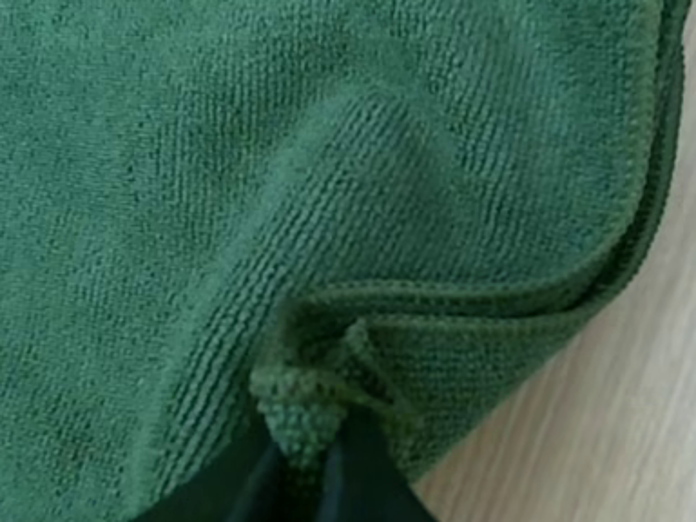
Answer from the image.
farthest of pixel [495, 60] and pixel [24, 214]: pixel [24, 214]
farthest of pixel [42, 19] and pixel [425, 336]: pixel [42, 19]
farthest of pixel [680, 158] and pixel [272, 305]: pixel [680, 158]
pixel [171, 475] z-depth: 130 mm
true distance pixel [171, 475] to pixel [24, 214]: 94 mm
estimated 3D distance, pixel [272, 305] to pixel [42, 19]: 121 mm
